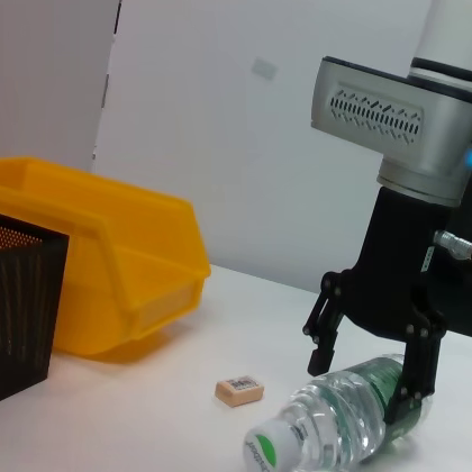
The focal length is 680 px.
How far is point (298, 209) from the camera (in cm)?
89.0
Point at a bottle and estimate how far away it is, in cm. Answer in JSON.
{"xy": [330, 426], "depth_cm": 42.5}
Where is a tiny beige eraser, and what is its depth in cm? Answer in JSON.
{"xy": [243, 390], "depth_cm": 52.1}
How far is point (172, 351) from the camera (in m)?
0.596
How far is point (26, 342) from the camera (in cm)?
46.8
